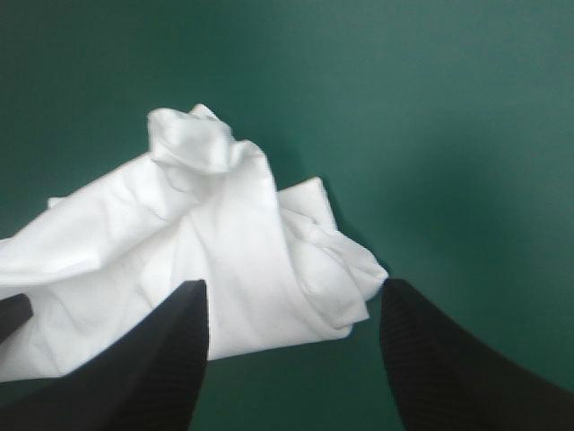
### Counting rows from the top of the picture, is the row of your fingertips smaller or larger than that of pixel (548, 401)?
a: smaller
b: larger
a

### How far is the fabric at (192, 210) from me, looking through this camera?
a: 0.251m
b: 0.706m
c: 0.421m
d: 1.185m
a

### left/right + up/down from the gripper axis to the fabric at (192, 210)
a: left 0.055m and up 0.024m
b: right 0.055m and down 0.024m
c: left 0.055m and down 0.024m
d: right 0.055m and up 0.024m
c

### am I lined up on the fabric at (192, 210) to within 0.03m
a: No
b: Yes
a

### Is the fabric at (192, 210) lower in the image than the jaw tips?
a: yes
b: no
b

